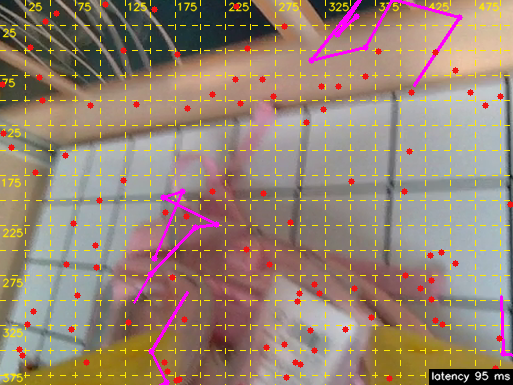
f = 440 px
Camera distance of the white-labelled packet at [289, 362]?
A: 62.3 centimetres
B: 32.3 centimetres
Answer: B
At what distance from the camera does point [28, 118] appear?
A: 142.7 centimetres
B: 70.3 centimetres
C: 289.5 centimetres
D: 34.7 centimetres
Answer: B
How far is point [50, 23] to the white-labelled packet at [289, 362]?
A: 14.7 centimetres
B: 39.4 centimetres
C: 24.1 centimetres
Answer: B
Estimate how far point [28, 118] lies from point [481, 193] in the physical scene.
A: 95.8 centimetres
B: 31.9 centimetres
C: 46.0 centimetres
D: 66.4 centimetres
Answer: D
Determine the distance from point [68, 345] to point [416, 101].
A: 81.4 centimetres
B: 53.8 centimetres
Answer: B
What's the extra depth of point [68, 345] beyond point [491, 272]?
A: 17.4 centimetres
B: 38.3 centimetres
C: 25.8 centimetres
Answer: C
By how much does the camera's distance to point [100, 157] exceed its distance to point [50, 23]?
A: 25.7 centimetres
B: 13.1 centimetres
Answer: A
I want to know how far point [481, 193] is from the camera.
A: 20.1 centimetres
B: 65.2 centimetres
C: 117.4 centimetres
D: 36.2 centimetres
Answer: D
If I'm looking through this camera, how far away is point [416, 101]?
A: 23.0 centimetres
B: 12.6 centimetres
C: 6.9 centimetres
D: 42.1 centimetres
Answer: D
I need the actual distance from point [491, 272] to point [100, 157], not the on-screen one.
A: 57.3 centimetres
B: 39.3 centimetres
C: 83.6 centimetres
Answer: A
